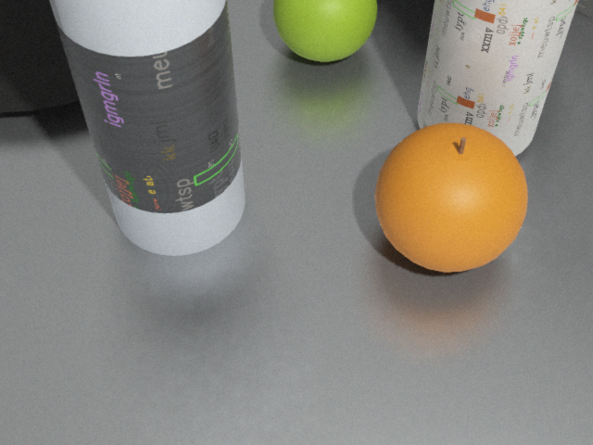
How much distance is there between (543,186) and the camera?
1.653 ft

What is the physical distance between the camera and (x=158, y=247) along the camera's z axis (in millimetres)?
473

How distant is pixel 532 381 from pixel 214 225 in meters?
0.185

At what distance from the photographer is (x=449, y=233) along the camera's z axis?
42.0cm

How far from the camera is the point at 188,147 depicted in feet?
1.341

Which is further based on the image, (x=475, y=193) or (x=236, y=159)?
(x=236, y=159)

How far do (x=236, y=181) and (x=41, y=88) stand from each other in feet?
0.521

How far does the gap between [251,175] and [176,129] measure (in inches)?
4.70

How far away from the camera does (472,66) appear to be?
449mm

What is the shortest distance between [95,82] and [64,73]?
0.610 feet

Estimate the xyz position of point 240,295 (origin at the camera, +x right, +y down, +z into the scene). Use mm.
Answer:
(-30, 39, 462)

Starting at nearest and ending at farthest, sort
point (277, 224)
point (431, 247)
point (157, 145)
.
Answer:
point (157, 145), point (431, 247), point (277, 224)

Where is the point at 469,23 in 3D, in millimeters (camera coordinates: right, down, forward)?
(87, -100, 430)

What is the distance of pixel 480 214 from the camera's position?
1.368 feet

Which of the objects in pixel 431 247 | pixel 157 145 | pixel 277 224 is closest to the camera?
pixel 157 145

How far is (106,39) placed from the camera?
34.9cm

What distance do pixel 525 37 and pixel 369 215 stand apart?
13.2 centimetres

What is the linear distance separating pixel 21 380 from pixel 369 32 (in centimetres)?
29.3

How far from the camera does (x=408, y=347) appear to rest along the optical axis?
444 mm

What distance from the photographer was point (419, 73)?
1.833 ft

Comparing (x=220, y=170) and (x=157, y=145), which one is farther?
(x=220, y=170)

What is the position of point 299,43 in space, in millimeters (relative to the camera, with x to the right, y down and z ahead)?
(2, -112, 535)
